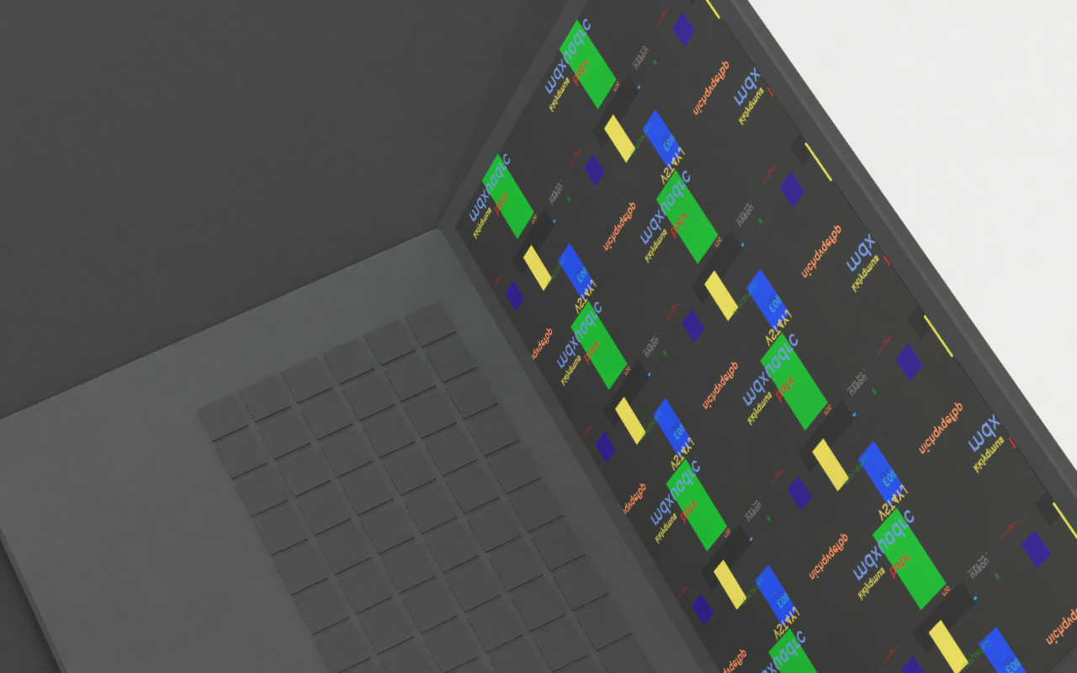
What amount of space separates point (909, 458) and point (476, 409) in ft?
0.727

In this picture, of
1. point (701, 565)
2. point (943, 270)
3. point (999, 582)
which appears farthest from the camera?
point (943, 270)

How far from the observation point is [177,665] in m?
0.946

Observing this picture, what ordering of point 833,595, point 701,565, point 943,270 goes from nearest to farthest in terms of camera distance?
1. point 833,595
2. point 701,565
3. point 943,270

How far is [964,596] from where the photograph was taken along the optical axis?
82.9 centimetres

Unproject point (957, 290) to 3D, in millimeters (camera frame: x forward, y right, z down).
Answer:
(1764, 303, -33)

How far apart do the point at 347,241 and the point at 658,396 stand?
0.596 ft

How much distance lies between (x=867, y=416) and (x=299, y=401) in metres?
0.260

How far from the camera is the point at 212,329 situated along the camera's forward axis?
1019 mm

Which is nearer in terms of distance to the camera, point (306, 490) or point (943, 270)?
point (306, 490)

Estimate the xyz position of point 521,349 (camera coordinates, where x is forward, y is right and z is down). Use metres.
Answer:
(1.010, -0.007, 0.005)

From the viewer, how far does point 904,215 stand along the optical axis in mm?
1795

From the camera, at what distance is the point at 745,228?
89.0 centimetres

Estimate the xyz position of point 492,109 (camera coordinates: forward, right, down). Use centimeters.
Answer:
(108.8, -2.0, -10.1)

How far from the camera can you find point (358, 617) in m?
0.957

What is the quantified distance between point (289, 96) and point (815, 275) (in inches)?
12.60

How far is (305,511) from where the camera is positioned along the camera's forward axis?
0.978 m

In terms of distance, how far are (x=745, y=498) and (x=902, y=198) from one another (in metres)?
0.926

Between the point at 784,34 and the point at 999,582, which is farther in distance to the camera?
the point at 784,34

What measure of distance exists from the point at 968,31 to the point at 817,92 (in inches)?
5.19

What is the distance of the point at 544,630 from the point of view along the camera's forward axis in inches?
37.59

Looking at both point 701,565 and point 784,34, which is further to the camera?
point 784,34

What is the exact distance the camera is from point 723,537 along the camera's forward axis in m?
0.925
